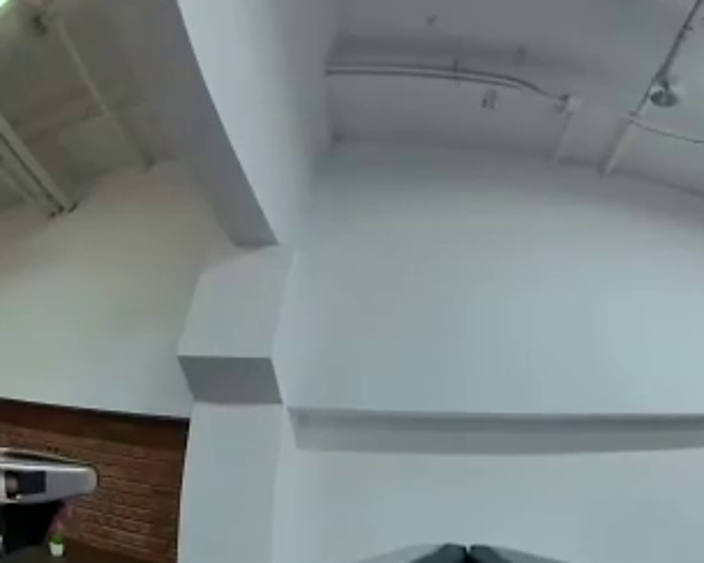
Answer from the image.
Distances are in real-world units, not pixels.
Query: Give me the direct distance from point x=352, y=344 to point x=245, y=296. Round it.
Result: It's about 48 cm.
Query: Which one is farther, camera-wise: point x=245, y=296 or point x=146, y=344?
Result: Point x=146, y=344 sits farther back.
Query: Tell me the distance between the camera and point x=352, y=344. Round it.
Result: 150 cm from the camera.
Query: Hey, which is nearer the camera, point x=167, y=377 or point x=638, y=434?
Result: point x=638, y=434
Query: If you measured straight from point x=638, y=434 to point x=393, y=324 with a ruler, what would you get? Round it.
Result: ~131 cm
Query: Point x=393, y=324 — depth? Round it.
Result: That's 152 cm.
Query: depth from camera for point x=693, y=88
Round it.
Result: About 145 cm from the camera.
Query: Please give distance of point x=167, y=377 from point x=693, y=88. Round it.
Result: 334 cm
